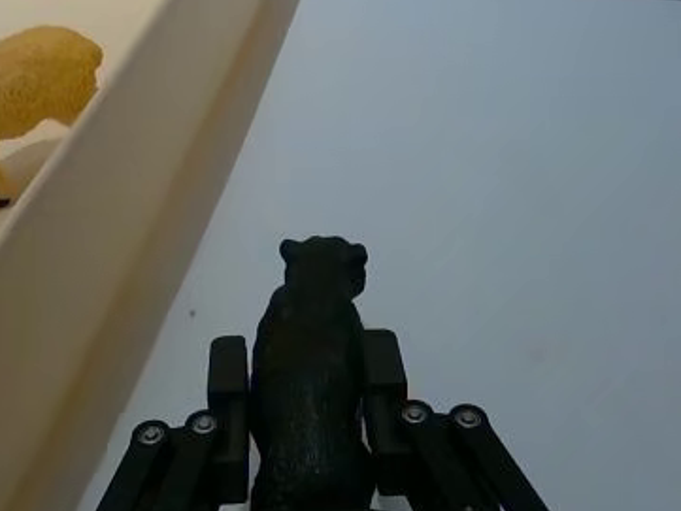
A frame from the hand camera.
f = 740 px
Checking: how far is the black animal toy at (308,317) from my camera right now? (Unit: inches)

6.6 in from the camera.

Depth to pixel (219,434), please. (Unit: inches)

Its depth is about 5.9 in.

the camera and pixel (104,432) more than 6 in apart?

Yes

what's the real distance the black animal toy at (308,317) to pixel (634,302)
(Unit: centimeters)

It's about 12.6 cm.

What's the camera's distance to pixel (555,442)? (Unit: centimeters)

21.1 cm.

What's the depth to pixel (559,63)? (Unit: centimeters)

That's 32.5 cm.

